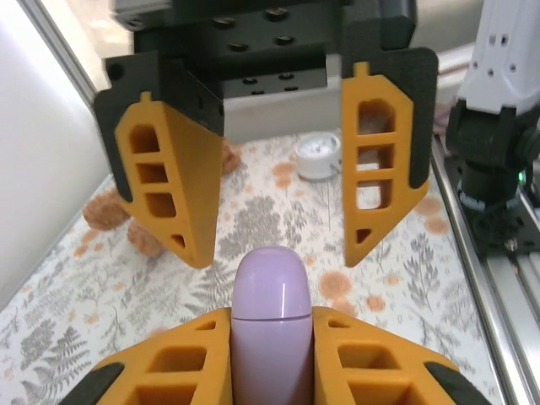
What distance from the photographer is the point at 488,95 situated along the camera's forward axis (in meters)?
0.336

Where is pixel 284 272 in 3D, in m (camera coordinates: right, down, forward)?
(0.004, 0.017, 0.081)

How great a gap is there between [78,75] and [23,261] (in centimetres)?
43.1

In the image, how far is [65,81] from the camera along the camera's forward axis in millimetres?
776

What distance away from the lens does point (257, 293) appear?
77mm

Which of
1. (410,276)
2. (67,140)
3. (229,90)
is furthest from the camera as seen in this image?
(67,140)

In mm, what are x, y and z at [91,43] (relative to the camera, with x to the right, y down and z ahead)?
(-410, -374, 771)

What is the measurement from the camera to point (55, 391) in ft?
1.355

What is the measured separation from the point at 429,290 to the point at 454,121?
0.194 metres

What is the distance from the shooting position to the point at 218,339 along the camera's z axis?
2.82 inches

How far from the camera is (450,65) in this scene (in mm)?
572

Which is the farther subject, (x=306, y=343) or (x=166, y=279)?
(x=166, y=279)

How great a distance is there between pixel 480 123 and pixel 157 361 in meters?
0.397

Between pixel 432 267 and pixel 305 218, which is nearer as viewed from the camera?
pixel 432 267

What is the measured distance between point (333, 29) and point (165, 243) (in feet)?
0.310

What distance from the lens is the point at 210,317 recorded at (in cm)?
8.2

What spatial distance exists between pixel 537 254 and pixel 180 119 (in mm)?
426

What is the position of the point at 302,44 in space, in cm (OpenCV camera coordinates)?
(1.3, -5.6, 11.7)

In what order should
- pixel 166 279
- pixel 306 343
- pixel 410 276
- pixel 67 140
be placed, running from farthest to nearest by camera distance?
pixel 67 140, pixel 166 279, pixel 410 276, pixel 306 343

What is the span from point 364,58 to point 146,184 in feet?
0.267

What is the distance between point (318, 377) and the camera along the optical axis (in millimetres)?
61

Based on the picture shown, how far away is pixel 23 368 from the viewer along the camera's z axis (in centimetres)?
45.3
